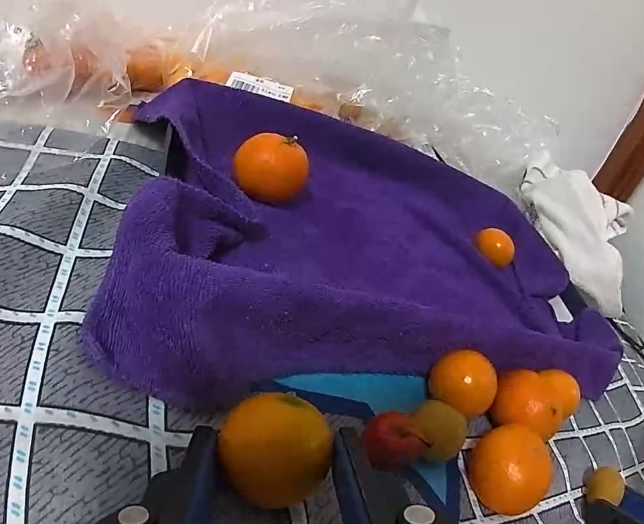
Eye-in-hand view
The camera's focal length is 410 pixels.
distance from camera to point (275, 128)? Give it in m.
Around 0.29 meters
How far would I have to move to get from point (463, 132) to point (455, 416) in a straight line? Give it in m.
Around 0.40 meters
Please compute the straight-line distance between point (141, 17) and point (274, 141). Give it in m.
Around 0.27 meters
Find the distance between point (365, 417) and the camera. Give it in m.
Around 0.15 meters
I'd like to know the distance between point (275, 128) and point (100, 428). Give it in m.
Around 0.24 meters
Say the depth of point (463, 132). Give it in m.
Around 0.46 meters
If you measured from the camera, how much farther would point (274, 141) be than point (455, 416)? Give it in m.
Around 0.07 meters
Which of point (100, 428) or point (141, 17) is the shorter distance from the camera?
Point (100, 428)
